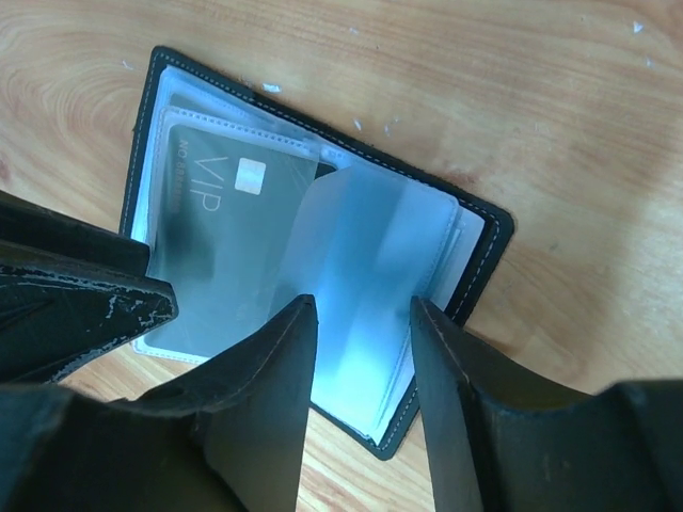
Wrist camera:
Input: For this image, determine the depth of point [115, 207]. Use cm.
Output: 22.6
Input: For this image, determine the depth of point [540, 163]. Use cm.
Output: 12.6
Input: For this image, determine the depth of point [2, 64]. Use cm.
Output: 24.9
